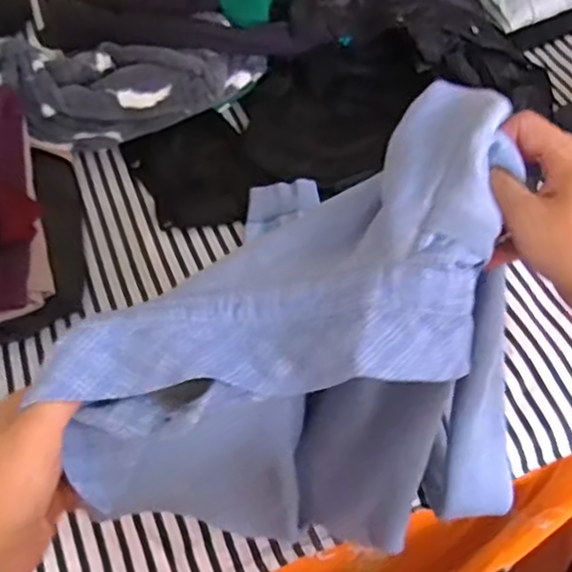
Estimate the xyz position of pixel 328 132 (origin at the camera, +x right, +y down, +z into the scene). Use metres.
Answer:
(0.063, -0.219, 0.981)

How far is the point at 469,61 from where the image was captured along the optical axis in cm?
96.8

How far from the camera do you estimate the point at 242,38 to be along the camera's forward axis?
0.99 metres

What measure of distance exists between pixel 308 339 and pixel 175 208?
0.58 meters

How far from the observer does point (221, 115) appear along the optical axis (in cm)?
103.8

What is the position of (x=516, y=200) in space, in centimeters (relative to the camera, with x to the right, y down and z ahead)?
(13.6, -4.9, 38.8)

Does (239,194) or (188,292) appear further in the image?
(239,194)

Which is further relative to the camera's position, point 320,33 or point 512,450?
point 320,33

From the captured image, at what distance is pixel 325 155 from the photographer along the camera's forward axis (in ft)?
3.07

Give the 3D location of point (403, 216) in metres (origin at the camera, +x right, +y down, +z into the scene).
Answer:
(0.067, -0.039, 0.379)

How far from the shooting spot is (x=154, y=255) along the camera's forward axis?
891mm

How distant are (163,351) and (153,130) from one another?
0.71m

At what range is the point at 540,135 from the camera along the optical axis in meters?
0.40

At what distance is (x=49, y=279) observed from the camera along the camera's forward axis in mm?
799

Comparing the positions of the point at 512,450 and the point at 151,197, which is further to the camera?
the point at 151,197

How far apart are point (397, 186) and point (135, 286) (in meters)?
0.54

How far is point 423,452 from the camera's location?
51.1cm

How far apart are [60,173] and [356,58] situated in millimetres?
483

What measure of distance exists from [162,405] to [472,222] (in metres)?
0.20

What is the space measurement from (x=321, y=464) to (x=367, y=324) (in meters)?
0.21

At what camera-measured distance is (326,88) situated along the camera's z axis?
3.437 feet

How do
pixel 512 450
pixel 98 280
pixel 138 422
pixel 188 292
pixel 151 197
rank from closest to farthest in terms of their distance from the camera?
1. pixel 138 422
2. pixel 188 292
3. pixel 512 450
4. pixel 98 280
5. pixel 151 197

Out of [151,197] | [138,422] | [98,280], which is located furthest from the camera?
[151,197]
